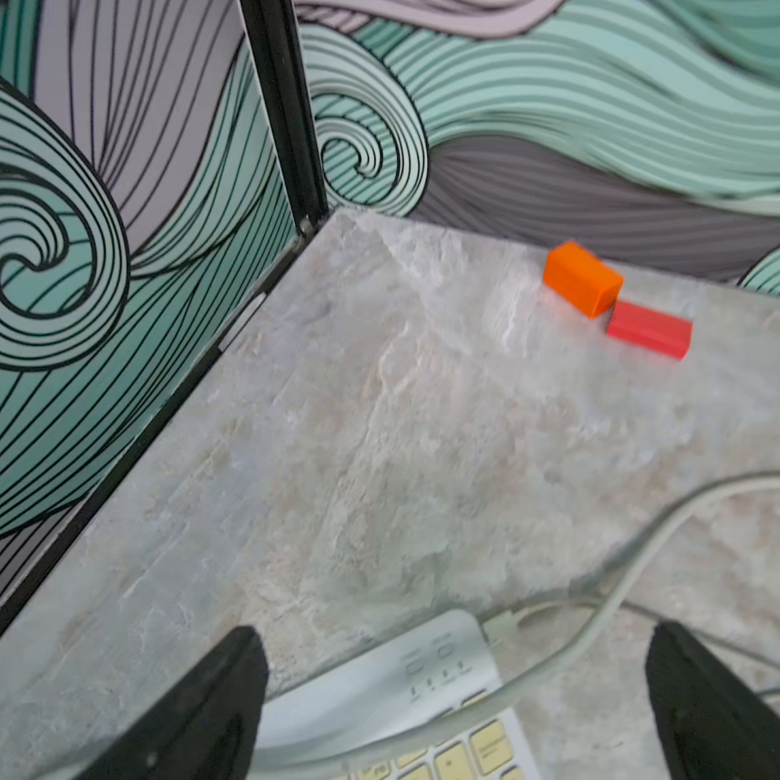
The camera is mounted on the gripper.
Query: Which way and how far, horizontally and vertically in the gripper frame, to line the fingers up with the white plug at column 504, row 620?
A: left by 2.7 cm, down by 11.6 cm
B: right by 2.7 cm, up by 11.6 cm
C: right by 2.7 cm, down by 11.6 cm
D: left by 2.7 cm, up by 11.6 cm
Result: C
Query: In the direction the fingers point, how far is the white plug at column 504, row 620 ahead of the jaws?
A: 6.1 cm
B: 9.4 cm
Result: B
